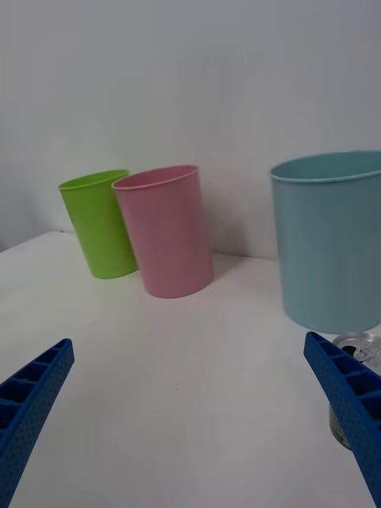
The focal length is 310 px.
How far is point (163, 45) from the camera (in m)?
0.593
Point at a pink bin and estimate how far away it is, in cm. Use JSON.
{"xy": [164, 219], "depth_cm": 53.4}
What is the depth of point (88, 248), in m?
0.698
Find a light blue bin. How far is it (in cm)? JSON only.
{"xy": [329, 223], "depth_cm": 36.4}
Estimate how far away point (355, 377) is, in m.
0.111
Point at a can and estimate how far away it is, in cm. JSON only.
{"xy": [368, 350], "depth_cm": 27.0}
